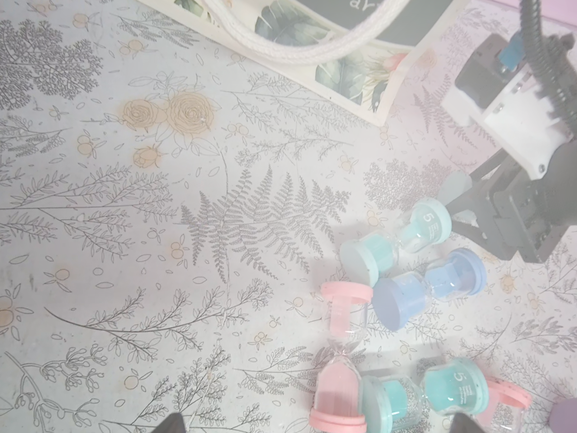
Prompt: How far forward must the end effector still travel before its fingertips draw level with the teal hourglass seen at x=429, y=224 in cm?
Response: 18.3 cm

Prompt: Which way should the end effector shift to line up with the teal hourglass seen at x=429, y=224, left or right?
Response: right

